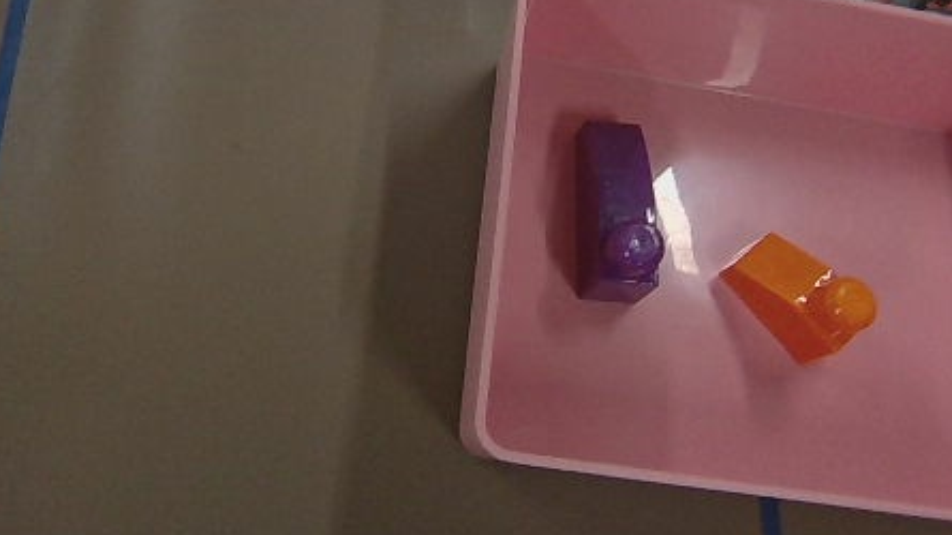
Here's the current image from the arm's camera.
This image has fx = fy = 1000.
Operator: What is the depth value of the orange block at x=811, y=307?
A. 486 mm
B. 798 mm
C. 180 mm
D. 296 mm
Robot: A.
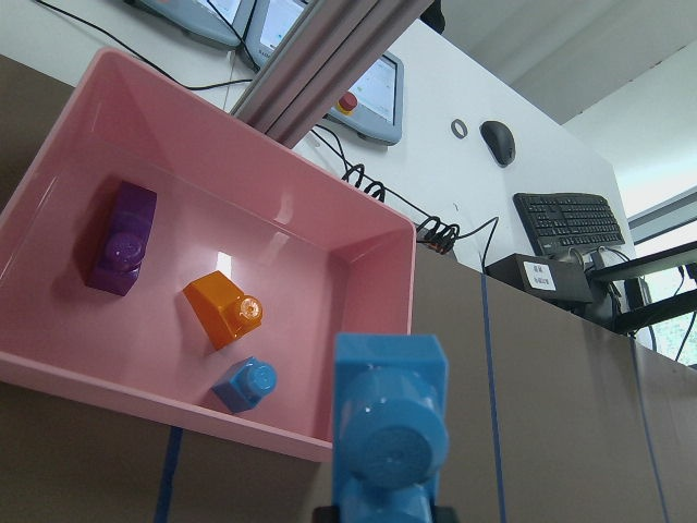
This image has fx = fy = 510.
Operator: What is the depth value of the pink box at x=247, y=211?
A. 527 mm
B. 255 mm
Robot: A.
